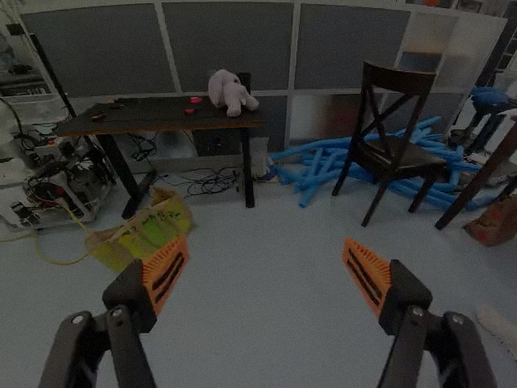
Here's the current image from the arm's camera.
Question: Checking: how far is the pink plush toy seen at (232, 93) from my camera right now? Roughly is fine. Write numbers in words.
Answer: one thousand fifty-two millimetres

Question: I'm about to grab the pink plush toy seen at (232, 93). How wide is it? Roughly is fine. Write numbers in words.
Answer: two hundred sixty-three millimetres

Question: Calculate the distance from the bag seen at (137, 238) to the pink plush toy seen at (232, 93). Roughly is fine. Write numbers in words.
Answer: nine hundred twenty millimetres

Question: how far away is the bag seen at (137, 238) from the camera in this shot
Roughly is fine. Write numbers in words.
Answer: nine hundred ninety-three millimetres

